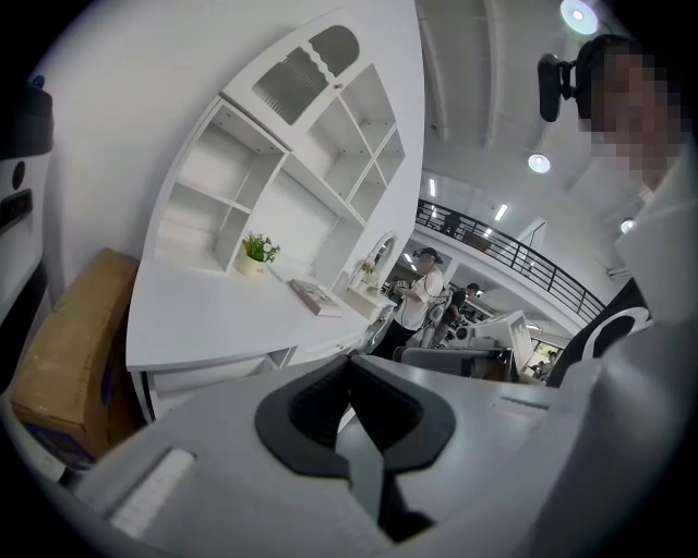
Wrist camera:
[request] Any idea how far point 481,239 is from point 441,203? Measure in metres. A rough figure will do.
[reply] 1.7
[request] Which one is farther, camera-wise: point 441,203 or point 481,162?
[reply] point 441,203
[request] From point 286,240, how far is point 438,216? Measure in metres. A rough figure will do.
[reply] 5.1
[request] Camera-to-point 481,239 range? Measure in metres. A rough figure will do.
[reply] 3.9
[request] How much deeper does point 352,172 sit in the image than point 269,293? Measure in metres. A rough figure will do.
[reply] 0.2
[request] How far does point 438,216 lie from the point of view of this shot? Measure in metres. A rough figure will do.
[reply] 4.6
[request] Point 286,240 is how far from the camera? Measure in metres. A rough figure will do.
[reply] 1.0
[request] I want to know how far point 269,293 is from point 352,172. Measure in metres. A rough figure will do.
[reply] 0.8
